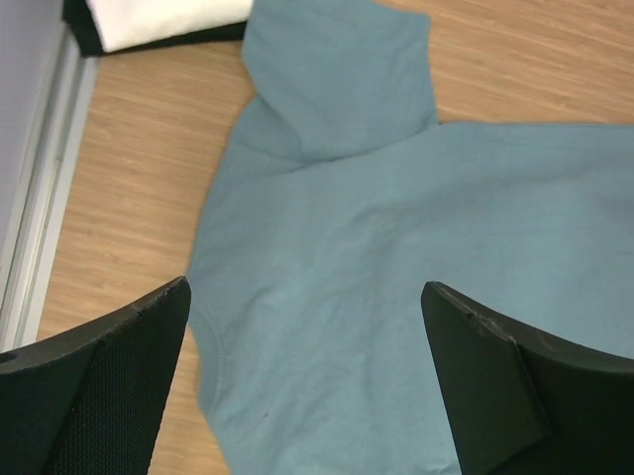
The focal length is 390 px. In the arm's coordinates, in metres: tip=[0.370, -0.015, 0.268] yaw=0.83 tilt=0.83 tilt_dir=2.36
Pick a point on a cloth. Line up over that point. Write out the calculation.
Cloth: at (151, 37)
Spot straight below the gripper: (300, 245)
Gap right in the image ~ -0.139 m
Gap up in the image ~ 0.195 m
Image right, in the arm's axes = (cos(yaw), sin(yaw)) = (cos(0.83), sin(0.83)) = (0.675, 0.738)
Image up, in the arm's axes = (-sin(yaw), cos(yaw)) = (-0.738, 0.675)
Move = gap right * image right + gap up * image up = -0.139 * (0.675, 0.738) + 0.195 * (-0.738, 0.675) = (-0.238, 0.029) m
Target = tip + move = (0.370, -0.015) + (-0.238, 0.029) = (0.132, 0.014) m
Distance to move = sqrt((-0.238)**2 + 0.029**2) = 0.240 m
Lined up before moving (within 0.02 m)? 0.240 >= 0.02, so no
